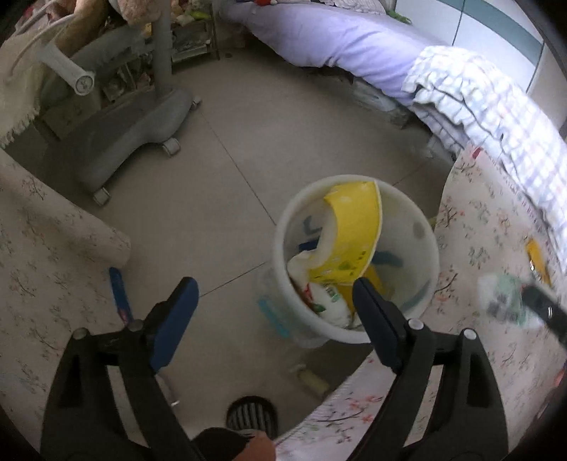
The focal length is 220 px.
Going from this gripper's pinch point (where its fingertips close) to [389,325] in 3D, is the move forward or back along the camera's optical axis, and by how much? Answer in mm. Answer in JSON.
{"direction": "back", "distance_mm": 60}

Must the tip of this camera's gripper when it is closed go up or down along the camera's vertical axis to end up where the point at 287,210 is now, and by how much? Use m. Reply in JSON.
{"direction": "up", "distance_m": 0.048}

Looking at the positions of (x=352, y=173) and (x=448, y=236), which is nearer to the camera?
(x=448, y=236)

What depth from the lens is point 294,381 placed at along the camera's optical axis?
15.00 inches

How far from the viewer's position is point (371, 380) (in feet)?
0.48

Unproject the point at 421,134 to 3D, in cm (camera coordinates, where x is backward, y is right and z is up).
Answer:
(-76.0, 66.2, 39.9)

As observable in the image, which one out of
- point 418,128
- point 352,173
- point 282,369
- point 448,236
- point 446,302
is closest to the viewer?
point 446,302

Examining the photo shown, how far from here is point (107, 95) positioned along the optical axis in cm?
84.8

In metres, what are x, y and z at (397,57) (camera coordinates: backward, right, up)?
(-0.408, 0.346, 0.469)

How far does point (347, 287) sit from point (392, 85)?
0.58 meters

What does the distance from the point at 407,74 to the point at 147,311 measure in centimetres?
93.0

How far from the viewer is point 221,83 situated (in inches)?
36.22

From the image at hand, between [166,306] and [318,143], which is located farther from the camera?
[318,143]

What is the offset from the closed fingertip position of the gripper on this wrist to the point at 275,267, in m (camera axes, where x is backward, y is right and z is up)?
(-0.066, 0.001, -0.006)

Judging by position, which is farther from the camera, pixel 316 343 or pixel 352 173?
pixel 352 173

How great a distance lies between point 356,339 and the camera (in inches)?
6.43

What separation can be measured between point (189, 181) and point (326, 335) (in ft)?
1.95

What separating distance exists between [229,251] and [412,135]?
2.815ft

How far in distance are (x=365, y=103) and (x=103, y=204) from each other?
110.3 cm

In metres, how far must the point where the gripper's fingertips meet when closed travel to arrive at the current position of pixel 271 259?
0.39

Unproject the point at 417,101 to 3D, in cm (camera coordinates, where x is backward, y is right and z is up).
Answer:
(-36.7, 33.1, 28.2)

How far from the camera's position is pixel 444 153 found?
25.97 inches

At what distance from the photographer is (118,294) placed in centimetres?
42.3

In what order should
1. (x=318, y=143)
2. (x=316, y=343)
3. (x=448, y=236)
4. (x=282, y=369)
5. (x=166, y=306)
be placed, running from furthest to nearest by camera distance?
(x=318, y=143) > (x=282, y=369) > (x=316, y=343) > (x=448, y=236) > (x=166, y=306)

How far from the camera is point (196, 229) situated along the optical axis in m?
0.55

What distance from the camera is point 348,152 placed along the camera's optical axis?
0.68 m

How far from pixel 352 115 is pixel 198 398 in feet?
3.49
